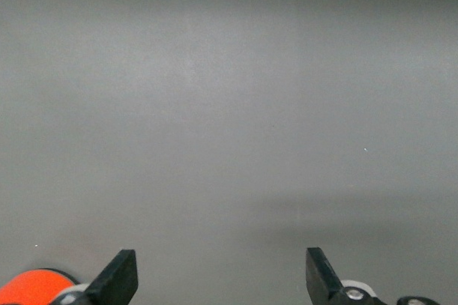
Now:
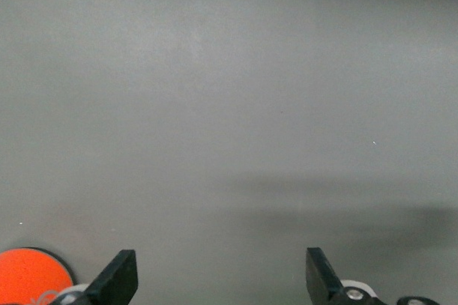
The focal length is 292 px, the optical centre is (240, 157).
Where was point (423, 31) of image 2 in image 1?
[402, 41]
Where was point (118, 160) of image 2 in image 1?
[123, 181]
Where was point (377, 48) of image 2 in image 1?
[359, 60]
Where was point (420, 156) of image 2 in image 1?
[412, 159]
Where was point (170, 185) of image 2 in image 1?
[173, 202]
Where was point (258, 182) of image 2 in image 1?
[256, 194]
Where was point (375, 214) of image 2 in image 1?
[374, 219]
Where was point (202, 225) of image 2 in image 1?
[205, 239]
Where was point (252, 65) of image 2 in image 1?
[242, 84]
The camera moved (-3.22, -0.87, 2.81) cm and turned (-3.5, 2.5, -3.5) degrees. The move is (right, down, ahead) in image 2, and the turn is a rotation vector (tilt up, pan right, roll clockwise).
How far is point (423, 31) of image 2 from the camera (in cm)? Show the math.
Match in image 1: (402, 41)
Lens distortion: small
Without the rotation = (402, 41) rotated by (3.5, -2.5, 3.5) degrees = (397, 33)
Parallax in x = 397 - 423 = -26 px
Pixels from centre = 397 - 240 = 157 px
Depth = (focal length × move right - pixels from centre × move ahead) / parallax = (292 × (-3.22) - 157 × 2.81) / (-26) = (-940.24 - 441.17) / (-26) = -1381.41 / (-26) = 53.1 cm
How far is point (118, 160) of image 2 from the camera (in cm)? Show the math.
Match in image 1: (123, 181)
Lens distortion: small
Without the rotation = (123, 181) rotated by (3.5, -2.5, 3.5) degrees = (108, 156)
Parallax in x = 108 - 118 = -10 px
Pixels from centre = 108 - 240 = -132 px
Depth = (focal length × move right - pixels from centre × move ahead) / parallax = (292 × (-3.22) - (-132) × 2.81) / (-10) = (-940.24 - (-370.92)) / (-10) = -569.32 / (-10) = 56.9 cm
